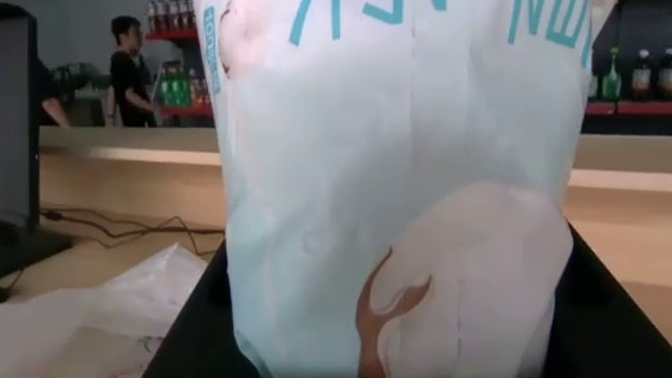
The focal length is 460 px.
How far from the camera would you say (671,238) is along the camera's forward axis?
44.1 cm

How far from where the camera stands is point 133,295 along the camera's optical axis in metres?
0.515

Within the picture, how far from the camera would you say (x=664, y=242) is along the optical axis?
445mm

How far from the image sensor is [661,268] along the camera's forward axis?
0.458 m

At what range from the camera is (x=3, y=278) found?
69.6 cm

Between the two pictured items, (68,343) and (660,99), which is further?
(660,99)

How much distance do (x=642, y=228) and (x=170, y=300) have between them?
0.512 meters

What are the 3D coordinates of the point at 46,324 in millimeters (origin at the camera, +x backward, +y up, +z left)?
(-500, -146, 311)

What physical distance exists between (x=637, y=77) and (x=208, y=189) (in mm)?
1533

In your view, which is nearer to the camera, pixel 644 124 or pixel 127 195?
pixel 127 195

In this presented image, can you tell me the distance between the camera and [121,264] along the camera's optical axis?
66.3 cm

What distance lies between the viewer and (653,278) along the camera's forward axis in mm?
466

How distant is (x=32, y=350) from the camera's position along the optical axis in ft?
1.590

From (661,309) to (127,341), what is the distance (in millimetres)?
548

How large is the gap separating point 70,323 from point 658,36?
1.976 metres

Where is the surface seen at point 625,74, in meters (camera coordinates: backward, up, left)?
(-1.614, 0.423, -1.067)

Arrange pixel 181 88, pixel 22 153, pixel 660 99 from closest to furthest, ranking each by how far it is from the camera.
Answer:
pixel 22 153
pixel 660 99
pixel 181 88
